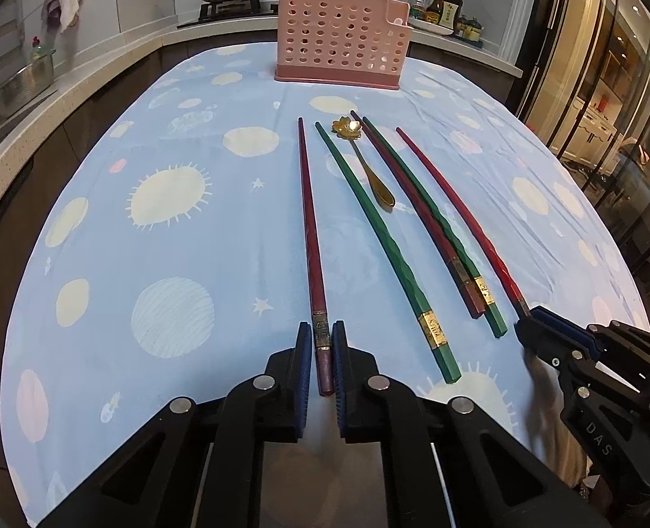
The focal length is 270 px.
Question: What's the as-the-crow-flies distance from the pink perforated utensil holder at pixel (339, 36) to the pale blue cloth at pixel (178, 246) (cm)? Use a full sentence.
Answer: As the crow flies, the pink perforated utensil holder at pixel (339, 36) to the pale blue cloth at pixel (178, 246) is 32.4 centimetres.

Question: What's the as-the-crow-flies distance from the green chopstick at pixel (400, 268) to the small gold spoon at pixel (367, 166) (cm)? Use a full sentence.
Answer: As the crow flies, the green chopstick at pixel (400, 268) to the small gold spoon at pixel (367, 166) is 9.9 centimetres.

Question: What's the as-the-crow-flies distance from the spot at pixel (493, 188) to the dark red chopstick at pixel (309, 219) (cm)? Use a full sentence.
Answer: As the crow flies, the spot at pixel (493, 188) to the dark red chopstick at pixel (309, 219) is 18.3 centimetres.

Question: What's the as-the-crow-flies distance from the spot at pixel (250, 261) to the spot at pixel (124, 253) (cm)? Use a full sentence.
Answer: As the crow flies, the spot at pixel (250, 261) to the spot at pixel (124, 253) is 8.8 centimetres.

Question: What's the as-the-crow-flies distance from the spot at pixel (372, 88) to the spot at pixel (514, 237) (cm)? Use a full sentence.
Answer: As the crow flies, the spot at pixel (372, 88) to the spot at pixel (514, 237) is 27.7 centimetres.

